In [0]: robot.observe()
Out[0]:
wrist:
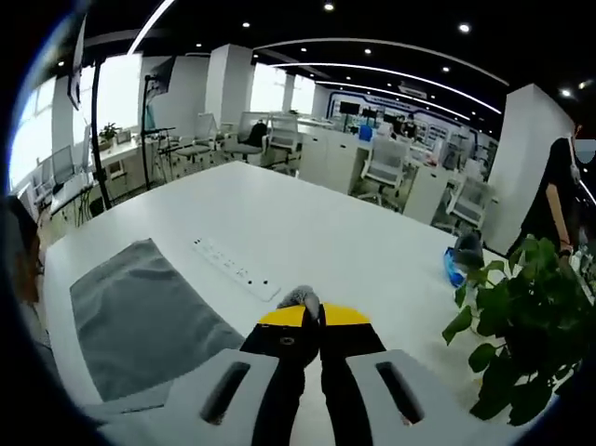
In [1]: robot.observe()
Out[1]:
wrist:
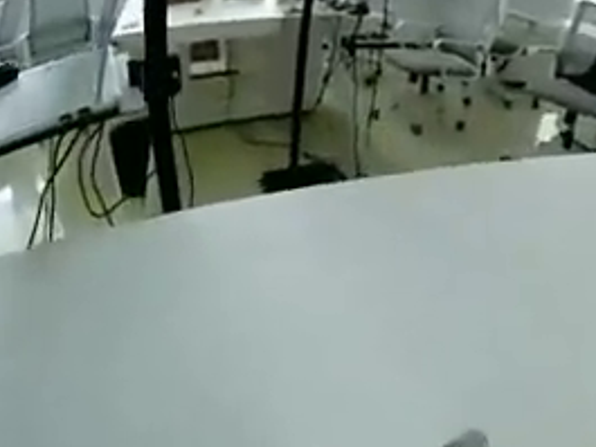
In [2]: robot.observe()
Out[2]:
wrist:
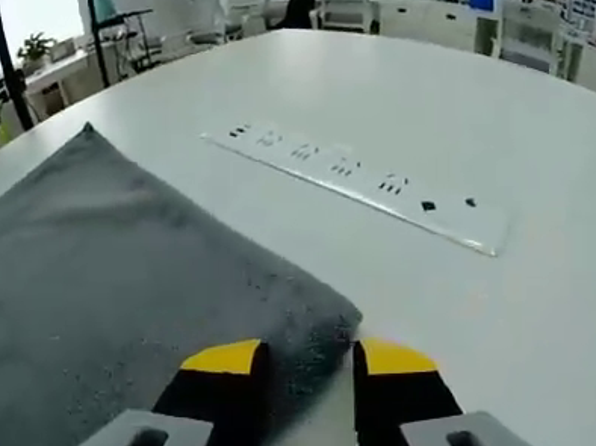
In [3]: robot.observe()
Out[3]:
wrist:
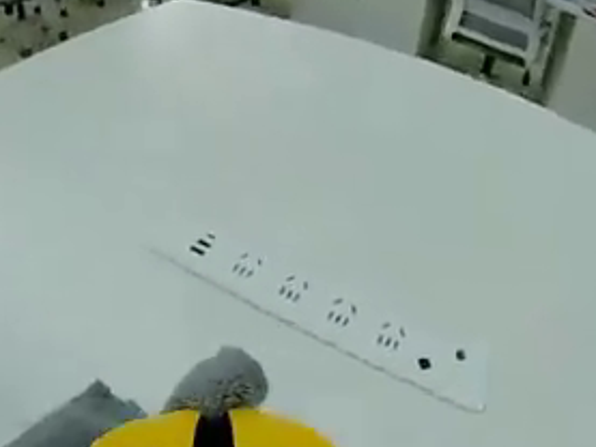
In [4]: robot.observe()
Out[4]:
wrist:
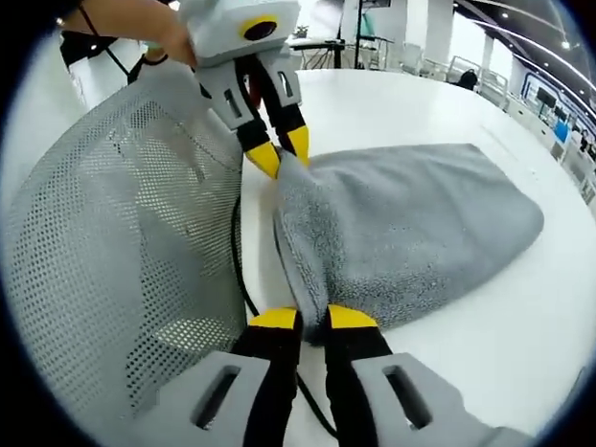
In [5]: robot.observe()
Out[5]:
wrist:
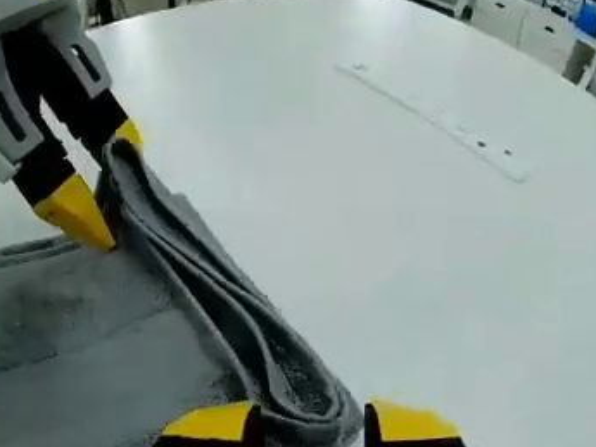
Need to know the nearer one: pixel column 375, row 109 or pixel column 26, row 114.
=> pixel column 26, row 114
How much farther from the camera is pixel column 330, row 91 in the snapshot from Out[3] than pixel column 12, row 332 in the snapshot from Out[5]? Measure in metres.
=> 0.47m
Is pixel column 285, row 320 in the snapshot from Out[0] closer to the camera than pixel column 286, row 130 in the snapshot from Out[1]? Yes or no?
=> yes
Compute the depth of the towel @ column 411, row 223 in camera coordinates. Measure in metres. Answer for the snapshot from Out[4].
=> 0.16m
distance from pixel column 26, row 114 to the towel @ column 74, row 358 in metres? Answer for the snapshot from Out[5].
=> 0.12m
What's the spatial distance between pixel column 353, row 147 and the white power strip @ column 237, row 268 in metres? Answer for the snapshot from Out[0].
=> 2.27m
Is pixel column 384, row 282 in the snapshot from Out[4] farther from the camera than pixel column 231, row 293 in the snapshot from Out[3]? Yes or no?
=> no
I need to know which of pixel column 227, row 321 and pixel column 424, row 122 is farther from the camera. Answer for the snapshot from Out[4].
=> pixel column 424, row 122
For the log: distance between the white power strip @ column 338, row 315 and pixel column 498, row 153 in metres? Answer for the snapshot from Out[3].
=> 0.36m
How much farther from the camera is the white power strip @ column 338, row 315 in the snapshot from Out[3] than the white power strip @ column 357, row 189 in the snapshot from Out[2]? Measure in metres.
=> 0.11m
